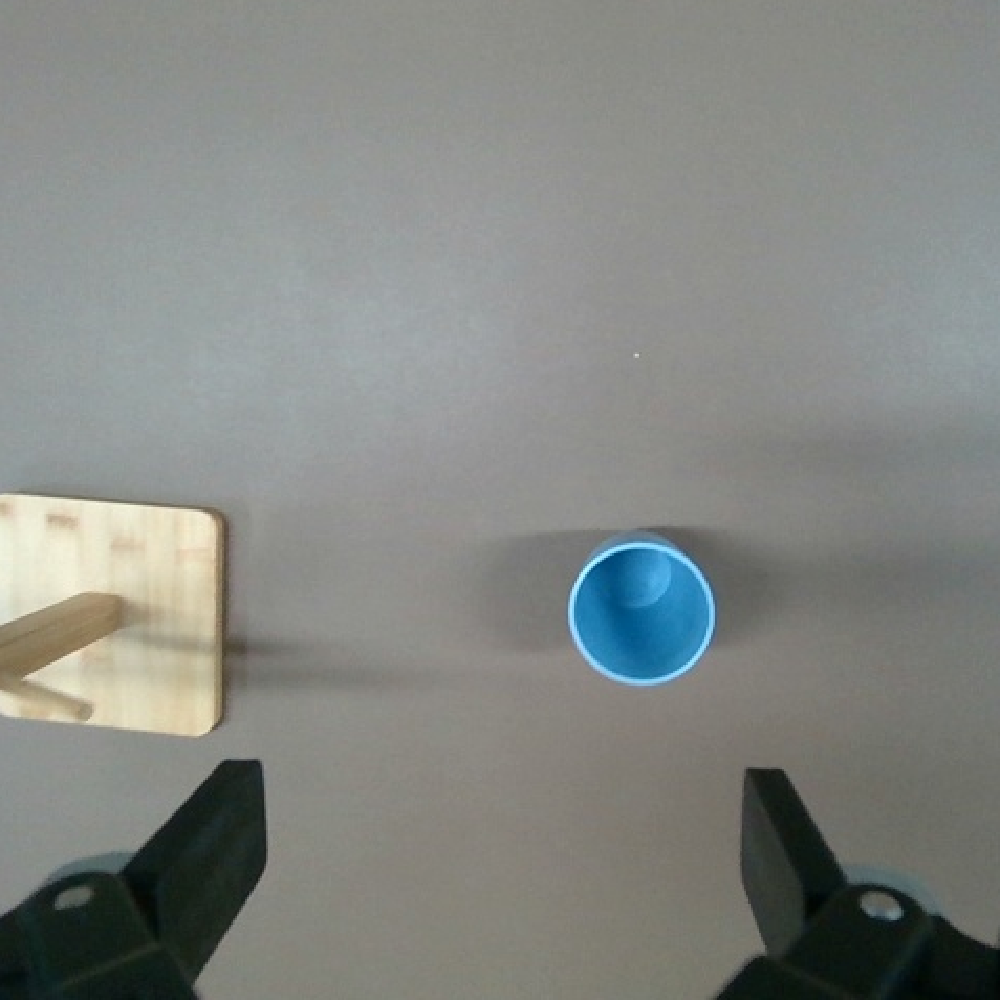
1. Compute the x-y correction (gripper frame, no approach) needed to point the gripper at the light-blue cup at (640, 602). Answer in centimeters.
Right: 6.6 cm and down: 3.6 cm
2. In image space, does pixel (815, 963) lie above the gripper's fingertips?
No
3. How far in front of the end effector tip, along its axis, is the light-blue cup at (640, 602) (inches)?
14.9 in
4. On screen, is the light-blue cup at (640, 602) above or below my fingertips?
Above
